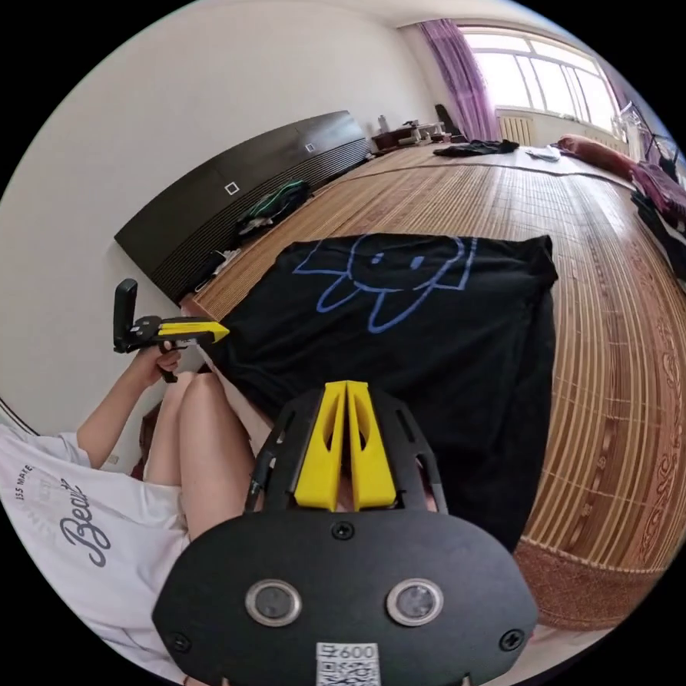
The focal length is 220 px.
Q: Give the depth of the spot at pixel <523, 412> relative to the camera.
(A) 135 mm (B) 95 mm (C) 193 mm
A: (C) 193 mm
Q: what depth is the spot at pixel <496, 273> at
(A) 152 mm (B) 332 mm (C) 225 mm (D) 103 mm
A: (B) 332 mm
Q: Which is at less depth: the spot at pixel <515, 501> or the spot at pixel <223, 383>?
(A) the spot at pixel <223, 383> (B) the spot at pixel <515, 501>
A: (B) the spot at pixel <515, 501>
Q: Measured from the camera, is the spot at pixel <466, 419> farther than the spot at pixel <468, 297>?
(A) Yes (B) No
A: (B) No
Q: Estimate how far from the lens the spot at pixel <382, 295> is.
(A) 253 mm (B) 697 mm (C) 420 mm (D) 153 mm
A: (C) 420 mm
Q: If you stretched a string from the spot at pixel <496, 273> straight to the spot at pixel <223, 383>, how long would it be?
(A) 138 mm (B) 395 mm (C) 667 mm (D) 234 mm
A: (C) 667 mm
Q: Between the spot at pixel <466, 419> and the spot at pixel <382, 295>, how far is it?
(A) 408 mm (B) 280 mm
A: (B) 280 mm
